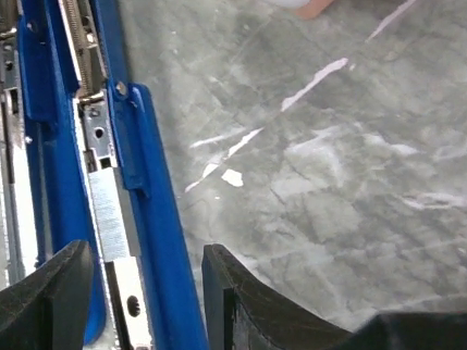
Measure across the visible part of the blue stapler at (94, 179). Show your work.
Actual span ~ 7.3 cm
Endpoints: (2, 201), (166, 163)
Apparent span = sqrt((166 - 2)**2 + (201 - 163)**2) = 168 px
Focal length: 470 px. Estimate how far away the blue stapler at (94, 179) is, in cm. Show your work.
Depth = focal length * actual span / apparent span = 470 * 7.3 / 168 = 20.4 cm
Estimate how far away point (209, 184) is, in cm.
20.3
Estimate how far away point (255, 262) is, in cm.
19.7
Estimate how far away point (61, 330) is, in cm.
10.8
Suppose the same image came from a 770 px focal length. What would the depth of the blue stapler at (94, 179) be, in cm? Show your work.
Depth = focal length * actual span / apparent span = 770 * 7.3 / 168 = 33.5 cm
